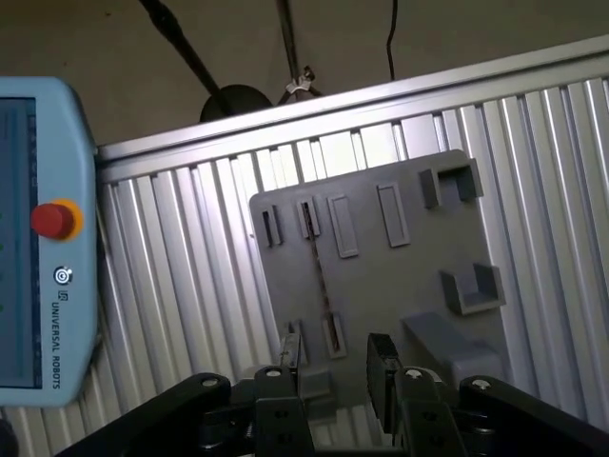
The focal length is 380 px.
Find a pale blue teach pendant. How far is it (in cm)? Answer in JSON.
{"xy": [37, 285], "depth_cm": 33.5}
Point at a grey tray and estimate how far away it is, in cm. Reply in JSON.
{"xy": [401, 277], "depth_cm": 35.0}
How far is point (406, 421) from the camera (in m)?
0.086
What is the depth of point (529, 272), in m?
0.353
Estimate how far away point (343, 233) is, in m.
0.344
